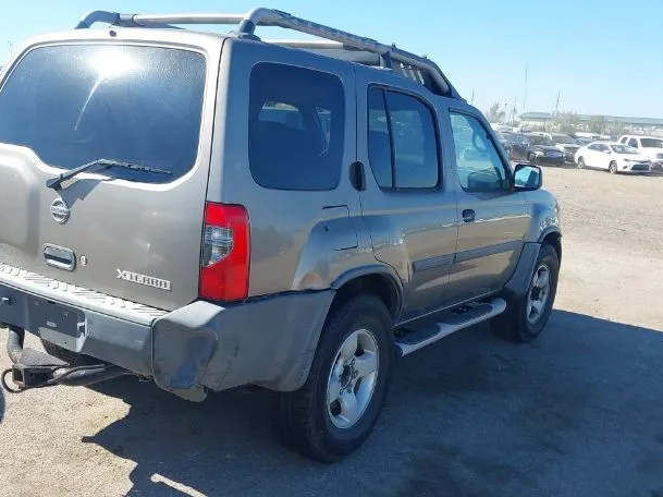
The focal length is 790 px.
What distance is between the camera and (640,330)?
7812 millimetres

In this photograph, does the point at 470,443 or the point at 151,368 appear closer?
the point at 151,368

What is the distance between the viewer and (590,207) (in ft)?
64.6

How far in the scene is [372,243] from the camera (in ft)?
13.9

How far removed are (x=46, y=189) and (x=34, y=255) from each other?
0.36 meters

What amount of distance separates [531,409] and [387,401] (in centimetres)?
102

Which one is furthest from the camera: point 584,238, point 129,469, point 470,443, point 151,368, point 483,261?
point 584,238

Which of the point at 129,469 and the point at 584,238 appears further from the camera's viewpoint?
the point at 584,238

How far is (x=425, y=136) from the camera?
5.08 metres

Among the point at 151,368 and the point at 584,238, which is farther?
the point at 584,238

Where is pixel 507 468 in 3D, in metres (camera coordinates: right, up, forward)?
(0.99, -1.23, 4.47)

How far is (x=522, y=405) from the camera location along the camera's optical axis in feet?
18.0

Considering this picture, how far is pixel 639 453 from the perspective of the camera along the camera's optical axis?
4.87 m

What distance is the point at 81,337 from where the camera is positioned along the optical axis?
3.57 meters

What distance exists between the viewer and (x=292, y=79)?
384 centimetres

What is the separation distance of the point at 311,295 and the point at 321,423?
0.76 meters

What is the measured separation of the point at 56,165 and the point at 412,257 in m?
2.09

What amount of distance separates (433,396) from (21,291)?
294 cm

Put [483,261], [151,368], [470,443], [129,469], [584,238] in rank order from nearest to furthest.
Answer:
[151,368], [129,469], [470,443], [483,261], [584,238]

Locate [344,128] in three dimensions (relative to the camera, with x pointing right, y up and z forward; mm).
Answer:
(67, 629, 4156)

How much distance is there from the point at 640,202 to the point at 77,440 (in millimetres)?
20726

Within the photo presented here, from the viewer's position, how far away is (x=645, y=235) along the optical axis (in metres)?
15.0

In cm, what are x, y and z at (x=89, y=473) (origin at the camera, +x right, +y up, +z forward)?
(-121, -113, 388)
